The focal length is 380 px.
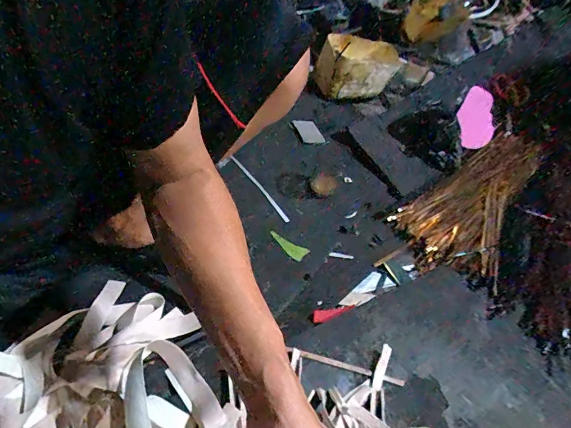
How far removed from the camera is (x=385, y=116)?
1029 millimetres

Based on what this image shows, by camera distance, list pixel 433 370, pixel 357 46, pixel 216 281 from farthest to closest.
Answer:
pixel 357 46
pixel 433 370
pixel 216 281

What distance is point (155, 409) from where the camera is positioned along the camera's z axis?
45.3cm

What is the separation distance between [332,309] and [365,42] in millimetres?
684

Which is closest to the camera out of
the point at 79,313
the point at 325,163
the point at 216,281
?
the point at 216,281

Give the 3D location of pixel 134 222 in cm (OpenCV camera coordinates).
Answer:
(-22.1, 1.2, 53.9)

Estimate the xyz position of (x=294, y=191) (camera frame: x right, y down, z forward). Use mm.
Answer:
(18, -48, 796)

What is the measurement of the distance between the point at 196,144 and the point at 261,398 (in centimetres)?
22.8

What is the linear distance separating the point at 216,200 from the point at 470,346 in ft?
1.60

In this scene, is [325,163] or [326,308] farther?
[325,163]

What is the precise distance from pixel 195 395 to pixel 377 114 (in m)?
0.81

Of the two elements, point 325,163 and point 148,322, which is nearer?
point 148,322

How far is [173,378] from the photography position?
498mm

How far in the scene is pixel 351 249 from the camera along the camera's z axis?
0.71 metres

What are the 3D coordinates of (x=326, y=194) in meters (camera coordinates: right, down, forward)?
(0.084, -0.040, 0.784)

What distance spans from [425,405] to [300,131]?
0.59 meters

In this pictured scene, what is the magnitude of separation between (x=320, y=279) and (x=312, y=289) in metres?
0.03

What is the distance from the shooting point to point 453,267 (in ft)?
2.32

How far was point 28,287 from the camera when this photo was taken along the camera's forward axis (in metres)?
0.52

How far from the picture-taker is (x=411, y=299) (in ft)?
2.18

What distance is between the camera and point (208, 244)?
1.125 feet

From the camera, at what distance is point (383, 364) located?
1.819 feet

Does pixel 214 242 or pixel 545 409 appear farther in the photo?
pixel 545 409
